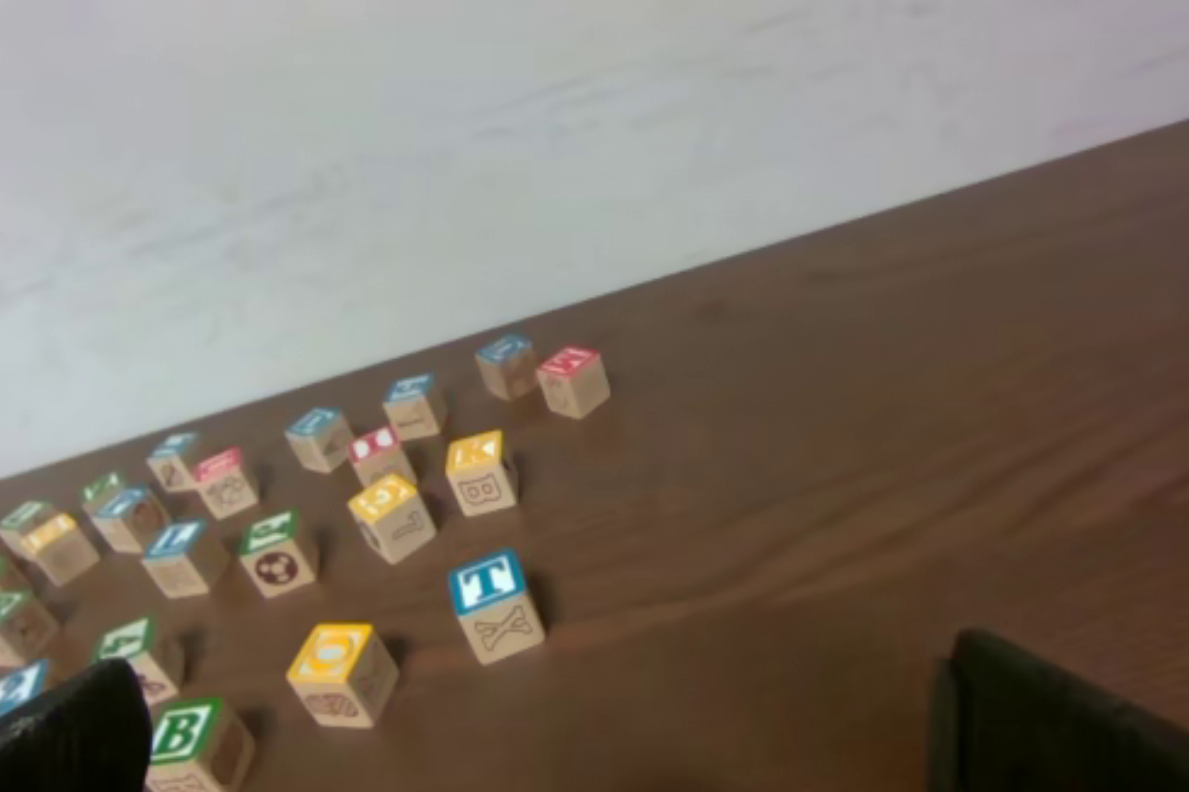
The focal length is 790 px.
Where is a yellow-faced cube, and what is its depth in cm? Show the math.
Location: (342, 676)
Opposite edges: (318, 720), (372, 630)
Size in pixels = sqrt((372 - 318)**2 + (720 - 630)**2) = 105 px
Actual size ~ 4.4 cm
Depth = focal length * actual size / size in pixels = 790 * 4.4 / 105 = 33.1 cm
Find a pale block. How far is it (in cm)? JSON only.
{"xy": [202, 739], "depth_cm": 30.2}
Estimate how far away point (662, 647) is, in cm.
31.1
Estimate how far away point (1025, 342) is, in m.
0.40
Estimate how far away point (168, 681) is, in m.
0.37
